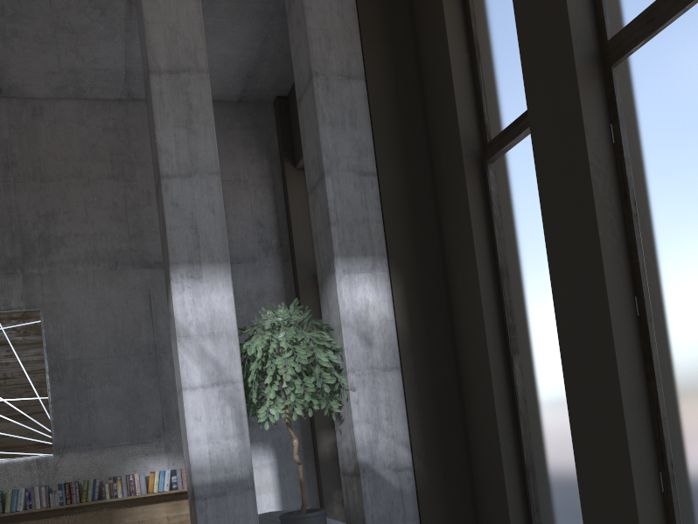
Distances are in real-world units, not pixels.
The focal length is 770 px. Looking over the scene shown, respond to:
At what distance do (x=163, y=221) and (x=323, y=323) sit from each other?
4.27ft

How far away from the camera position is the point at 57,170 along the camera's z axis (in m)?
8.53

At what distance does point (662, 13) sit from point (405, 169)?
2.38 m

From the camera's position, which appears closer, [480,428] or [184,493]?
[480,428]

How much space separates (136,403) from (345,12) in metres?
4.55

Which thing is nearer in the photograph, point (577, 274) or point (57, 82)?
point (577, 274)

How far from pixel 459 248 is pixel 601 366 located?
1780 mm

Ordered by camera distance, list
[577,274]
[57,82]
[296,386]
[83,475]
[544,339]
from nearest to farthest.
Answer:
[577,274]
[544,339]
[296,386]
[83,475]
[57,82]

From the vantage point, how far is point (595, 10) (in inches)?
169

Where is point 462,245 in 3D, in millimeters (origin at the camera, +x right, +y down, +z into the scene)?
(802, -112, 5492)

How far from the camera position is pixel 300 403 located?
5.16 m

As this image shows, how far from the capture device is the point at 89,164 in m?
8.65

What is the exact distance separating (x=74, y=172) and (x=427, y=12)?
4484mm

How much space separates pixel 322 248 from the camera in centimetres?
582

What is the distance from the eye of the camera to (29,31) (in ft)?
24.3

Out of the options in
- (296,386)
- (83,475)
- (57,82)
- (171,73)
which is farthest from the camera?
(57,82)

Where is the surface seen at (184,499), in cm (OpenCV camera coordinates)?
(-178, 254, 803)

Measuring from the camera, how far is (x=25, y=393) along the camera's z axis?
7.85 meters

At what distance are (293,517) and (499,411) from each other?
5.24 ft

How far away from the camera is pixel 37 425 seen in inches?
307

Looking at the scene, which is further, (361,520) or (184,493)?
(184,493)

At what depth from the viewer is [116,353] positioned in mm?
8223

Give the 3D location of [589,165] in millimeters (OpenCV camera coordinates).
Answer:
(1244, -488, 4055)
